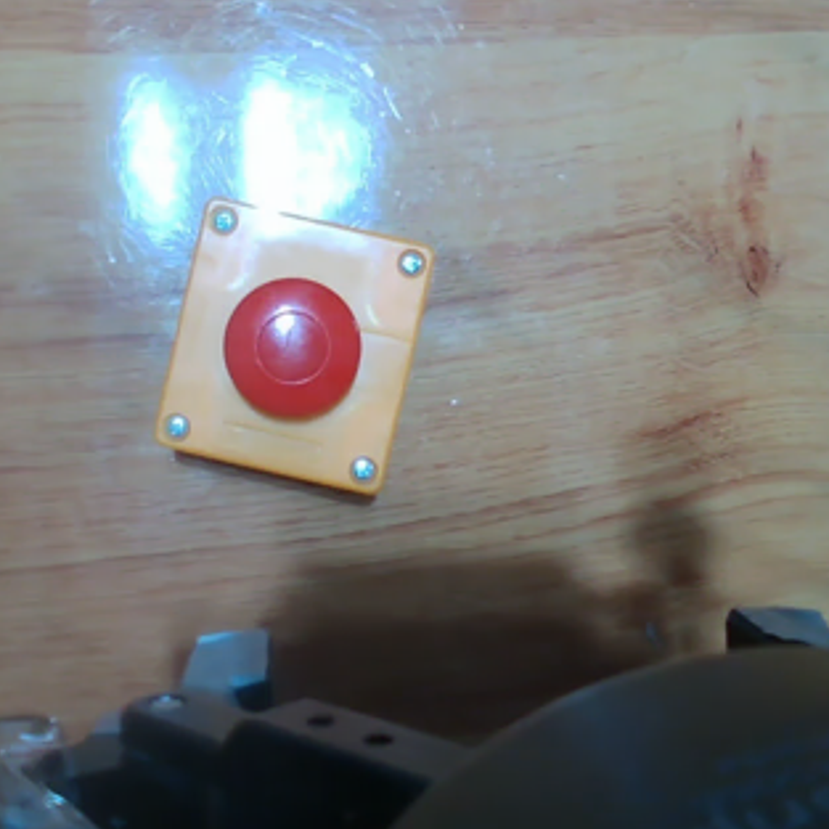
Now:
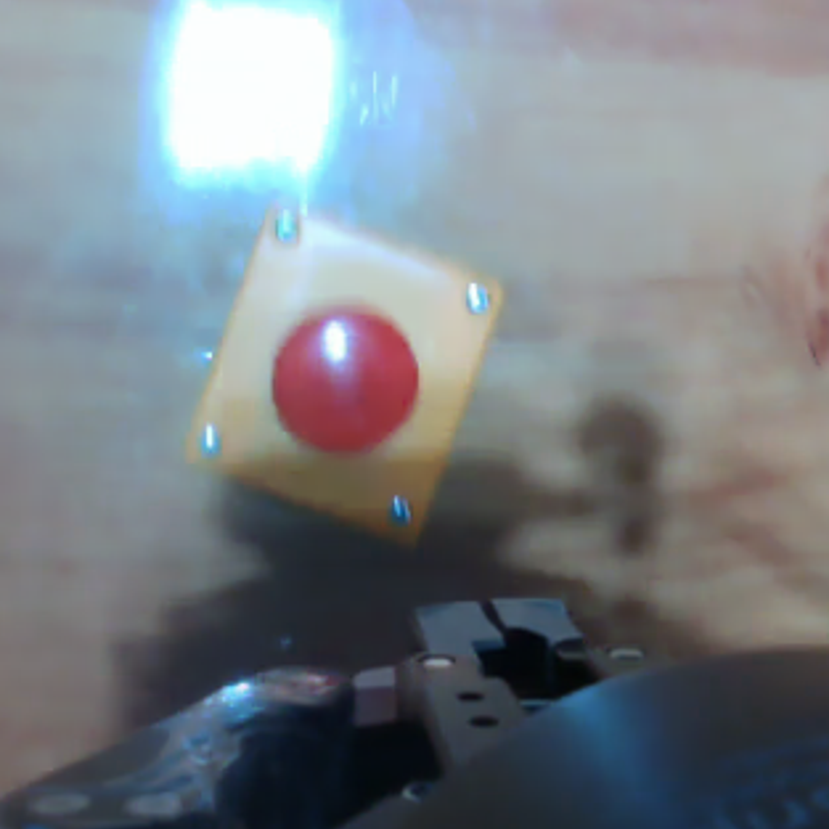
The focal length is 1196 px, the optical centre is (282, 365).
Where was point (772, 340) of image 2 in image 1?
[707, 281]
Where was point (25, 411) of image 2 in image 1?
[9, 435]
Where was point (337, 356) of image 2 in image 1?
[284, 330]
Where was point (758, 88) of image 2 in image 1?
[660, 48]
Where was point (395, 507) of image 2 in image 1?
[358, 467]
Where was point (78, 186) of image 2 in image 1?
[35, 218]
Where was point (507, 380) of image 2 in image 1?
[461, 350]
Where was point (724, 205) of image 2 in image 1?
[643, 160]
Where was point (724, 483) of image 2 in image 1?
[682, 423]
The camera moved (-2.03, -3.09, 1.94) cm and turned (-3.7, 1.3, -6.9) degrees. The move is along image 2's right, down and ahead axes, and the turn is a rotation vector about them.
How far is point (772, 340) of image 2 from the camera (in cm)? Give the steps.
Same point in image 1: (707, 281)
Lens distortion: small
Corrected for the turn = (707, 281) rotated by (3.7, -1.3, 6.9) degrees = (690, 254)
Shift in y = 254 - 340 = -86 px
Pixels from centre = 254 - 365 = -111 px
Depth = (focal length * move down - pixels from centre * move ahead) / shift = (1196 * (-3.09) - (-111) * 1.94) / (-86) = (-3695.64 - (-215.34)) / (-86) = -3480.3 / (-86) = 40.5 cm
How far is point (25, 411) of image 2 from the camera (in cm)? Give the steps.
Same point in image 1: (9, 435)
Lens distortion: small
Corrected for the turn = (9, 435) rotated by (3.7, -1.3, 6.9) degrees = (-21, 323)
Shift in y = 323 - 411 = -88 px
Pixels from centre = 323 - 365 = -42 px
Depth = (focal length * move down - pixels from centre * move ahead) / shift = (1196 * (-3.09) - (-42) * 1.94) / (-88) = (-3695.64 - (-81.48)) / (-88) = -3614.16 / (-88) = 41.1 cm
